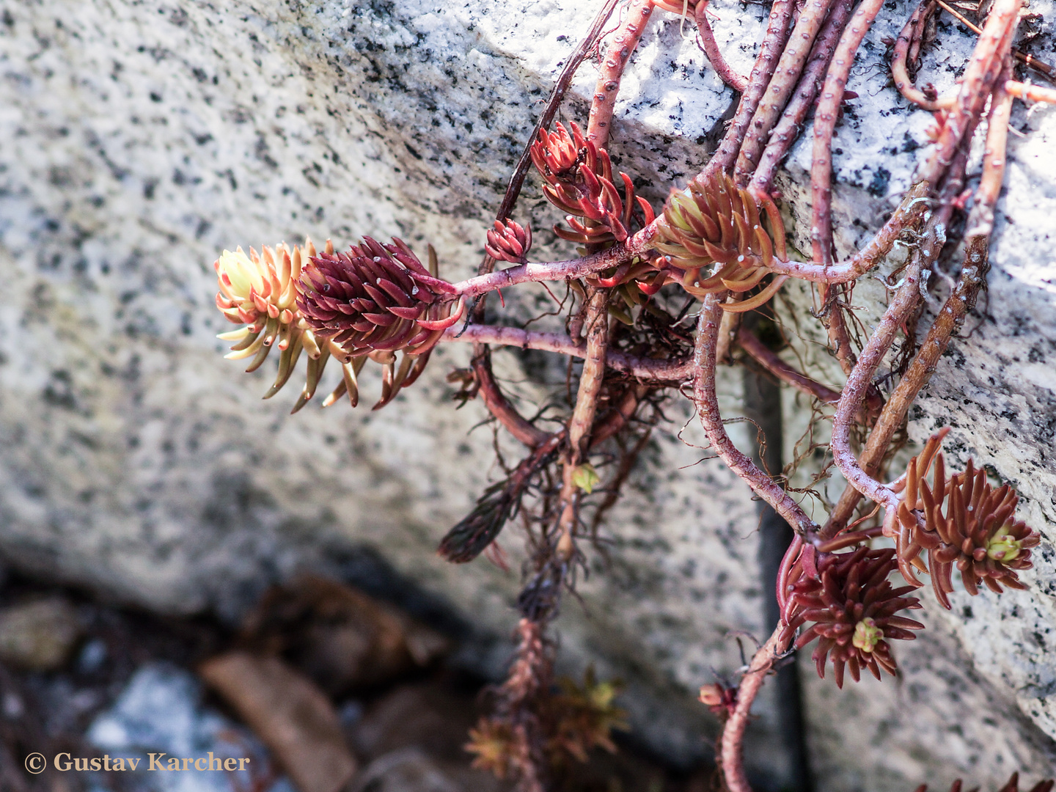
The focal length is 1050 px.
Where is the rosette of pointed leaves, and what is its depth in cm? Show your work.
Position in the image: (961, 526)
Edges: (908, 467), (1016, 587)
Apparent size = √((1016 - 908)² + (587 - 467)²) = 161 px
Actual size ≈ 2.1 cm
Depth = focal length × actual size / apparent size = 1050 × 2.1 / 161 = 13.7 cm
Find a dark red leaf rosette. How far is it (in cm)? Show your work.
Position in the image: (377, 300)
Edges: (301, 287), (462, 312)
Apparent size = √((462 - 301)² + (312 - 287)²) = 163 px
Actual size ≈ 2.5 cm
Depth = focal length × actual size / apparent size = 1050 × 2.5 / 163 = 16.1 cm
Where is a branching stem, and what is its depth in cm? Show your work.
Position in the image: (718, 427)
Edges: (703, 299), (803, 533)
Apparent size = √((803 - 703)² + (533 - 299)²) = 254 px
Actual size ≈ 4.0 cm
Depth = focal length × actual size / apparent size = 1050 × 4.0 / 254 = 16.5 cm
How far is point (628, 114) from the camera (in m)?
0.170
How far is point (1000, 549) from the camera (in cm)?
13.8
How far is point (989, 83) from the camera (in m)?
0.145
